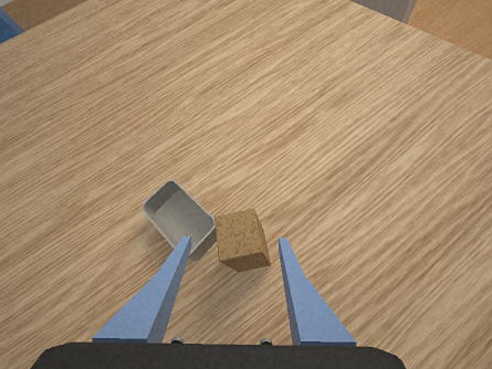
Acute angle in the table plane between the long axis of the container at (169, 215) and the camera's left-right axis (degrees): 43
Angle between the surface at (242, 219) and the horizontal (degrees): 0
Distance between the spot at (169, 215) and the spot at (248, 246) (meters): 0.14
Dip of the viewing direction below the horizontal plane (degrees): 63
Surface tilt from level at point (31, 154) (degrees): 0
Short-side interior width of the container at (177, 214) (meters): 0.05
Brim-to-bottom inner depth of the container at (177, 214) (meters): 0.03
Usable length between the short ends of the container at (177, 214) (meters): 0.08
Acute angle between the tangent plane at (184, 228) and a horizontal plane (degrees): 0
